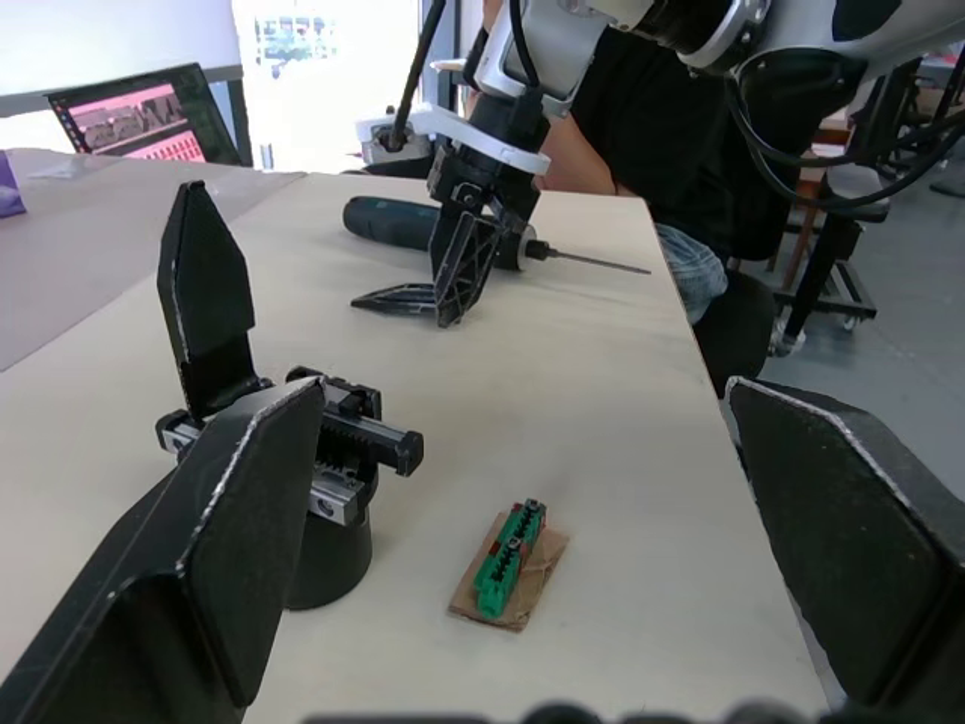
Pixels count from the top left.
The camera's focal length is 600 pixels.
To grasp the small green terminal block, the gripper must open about 0.6 inches.
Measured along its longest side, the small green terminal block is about 1.9 inches.
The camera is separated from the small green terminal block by 8.3 inches.
